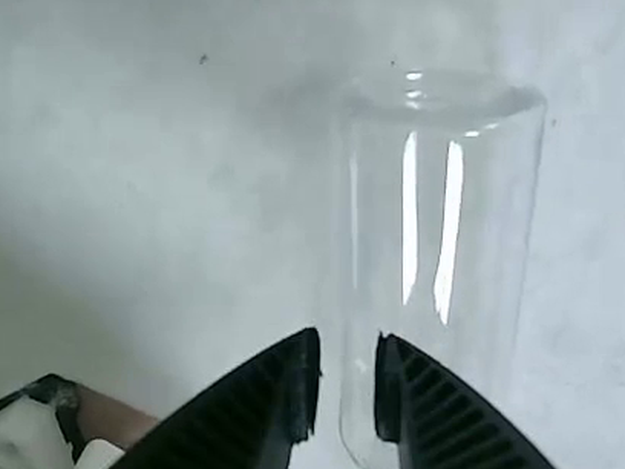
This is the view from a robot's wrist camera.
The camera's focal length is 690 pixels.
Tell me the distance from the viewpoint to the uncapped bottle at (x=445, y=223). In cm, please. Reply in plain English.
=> Looking through the camera, the uncapped bottle at (x=445, y=223) is about 17.4 centimetres away.
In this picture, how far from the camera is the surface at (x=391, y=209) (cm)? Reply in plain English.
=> Along the camera's viewing axis, the surface at (x=391, y=209) is 17.4 centimetres out.
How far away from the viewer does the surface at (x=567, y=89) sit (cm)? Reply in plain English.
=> The surface at (x=567, y=89) is at a depth of 15.9 centimetres.
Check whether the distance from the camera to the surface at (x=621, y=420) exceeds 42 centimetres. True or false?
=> False
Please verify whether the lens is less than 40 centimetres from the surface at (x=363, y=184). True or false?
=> True
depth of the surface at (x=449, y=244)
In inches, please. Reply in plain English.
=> The distance between the lens and the surface at (x=449, y=244) is 6.9 inches.
